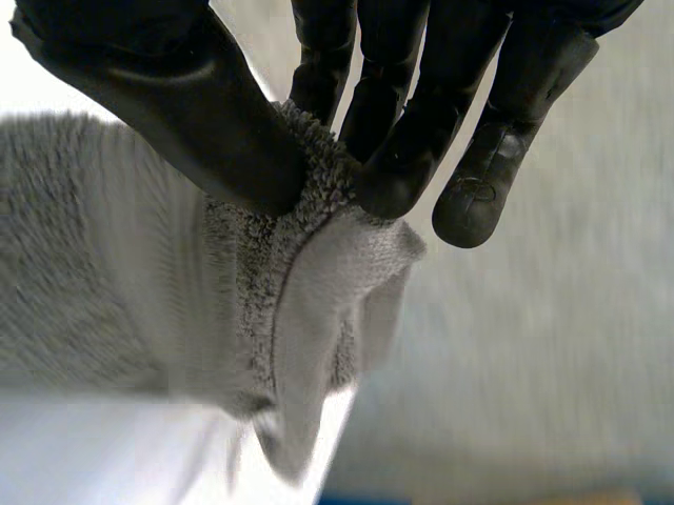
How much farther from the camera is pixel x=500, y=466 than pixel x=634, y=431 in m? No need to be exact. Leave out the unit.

0.11

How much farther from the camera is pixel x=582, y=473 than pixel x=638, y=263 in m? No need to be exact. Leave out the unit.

0.16

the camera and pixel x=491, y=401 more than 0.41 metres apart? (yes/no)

yes

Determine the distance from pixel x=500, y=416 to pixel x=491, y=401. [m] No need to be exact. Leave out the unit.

0.04

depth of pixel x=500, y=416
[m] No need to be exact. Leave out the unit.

0.75

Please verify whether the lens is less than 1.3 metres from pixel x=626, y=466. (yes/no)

yes

